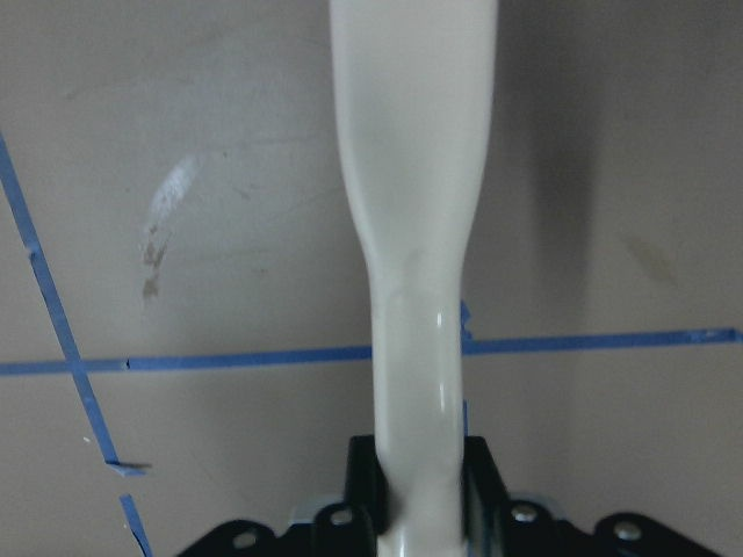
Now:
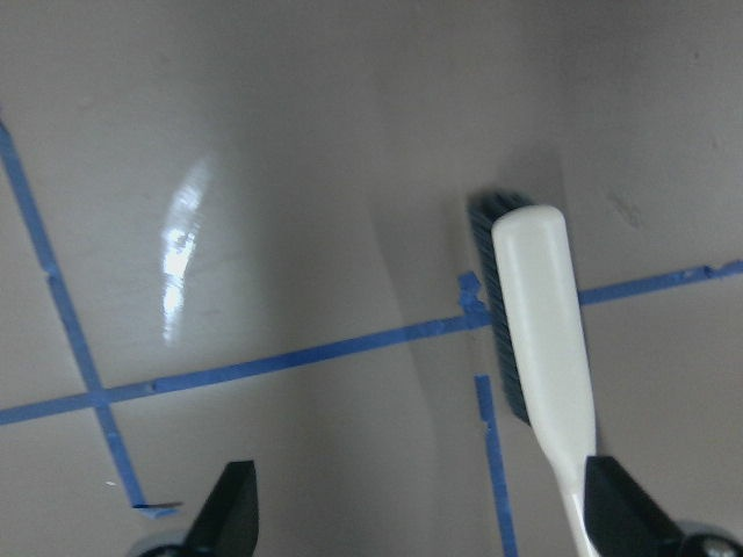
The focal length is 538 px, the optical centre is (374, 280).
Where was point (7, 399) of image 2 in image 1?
out of view
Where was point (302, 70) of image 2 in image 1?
out of view
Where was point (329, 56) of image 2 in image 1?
out of view
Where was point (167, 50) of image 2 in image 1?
out of view
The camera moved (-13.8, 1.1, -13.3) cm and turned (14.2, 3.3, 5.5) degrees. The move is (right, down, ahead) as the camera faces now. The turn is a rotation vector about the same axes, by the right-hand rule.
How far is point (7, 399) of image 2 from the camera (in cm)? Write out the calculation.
Match in image 1: out of view, so can't triangulate
Depth by eye: about 34.6 cm
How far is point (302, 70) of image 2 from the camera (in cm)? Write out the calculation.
Match in image 1: out of view, so can't triangulate
Depth by eye: about 30.7 cm
